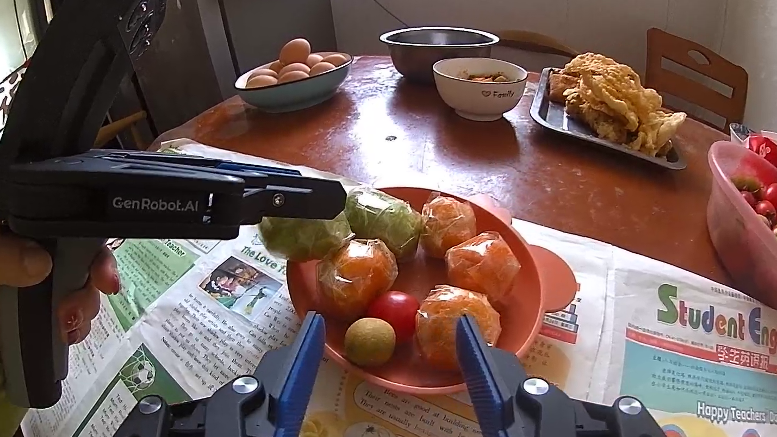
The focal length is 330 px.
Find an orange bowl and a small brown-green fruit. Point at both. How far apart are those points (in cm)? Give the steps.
Orange bowl: pixel (529, 273), depth ~ 17.8 cm
Small brown-green fruit: pixel (370, 342), depth ~ 14.6 cm
Difference across the image ~ 9.3 cm
Depth difference = 17.8 - 14.6 = 3.2 cm
Distance = sqrt(difference across the image**2 + depth difference**2) = sqrt(9.3**2 + 3.2**2) = 9.8 cm
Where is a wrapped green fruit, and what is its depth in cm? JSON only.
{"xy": [385, 216], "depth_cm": 19.7}
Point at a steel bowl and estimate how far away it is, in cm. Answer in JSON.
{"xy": [440, 50], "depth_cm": 39.9}
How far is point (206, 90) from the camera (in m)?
0.755
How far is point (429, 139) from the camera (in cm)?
34.3
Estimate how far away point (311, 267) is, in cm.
21.0
